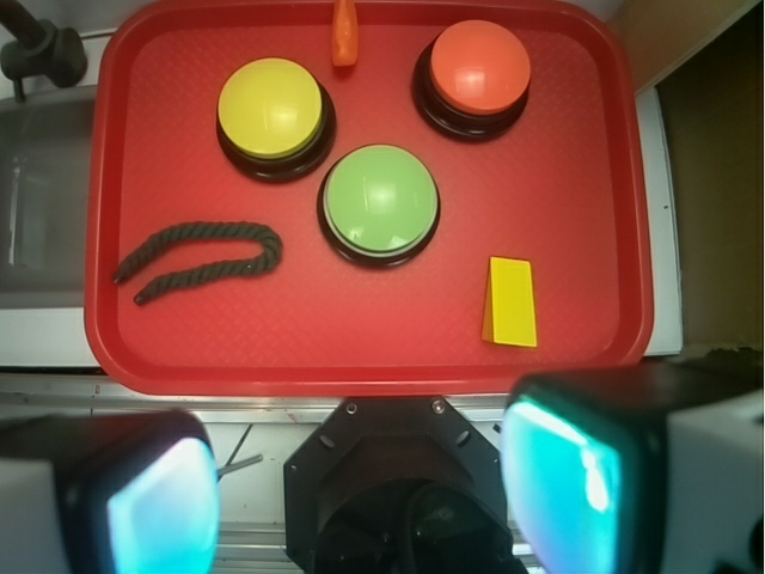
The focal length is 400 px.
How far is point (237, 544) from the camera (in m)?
0.276
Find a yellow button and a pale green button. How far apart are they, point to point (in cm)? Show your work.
Yellow button: at (270, 111), depth ~ 26.0 cm
Pale green button: at (380, 200), depth ~ 26.0 cm
Difference across the image ~ 9.5 cm
Depth difference = 26.0 - 26.0 = 0.0 cm
Straight-line distance = sqrt(difference across the image**2 + depth difference**2) = sqrt(9.5**2 + 0.0**2) = 9.5 cm
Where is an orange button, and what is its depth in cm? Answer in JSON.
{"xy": [479, 67], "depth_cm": 26.7}
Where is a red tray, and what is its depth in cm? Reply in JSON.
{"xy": [359, 347], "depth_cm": 28.5}
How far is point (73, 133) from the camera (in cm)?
29.8
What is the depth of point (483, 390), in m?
0.271
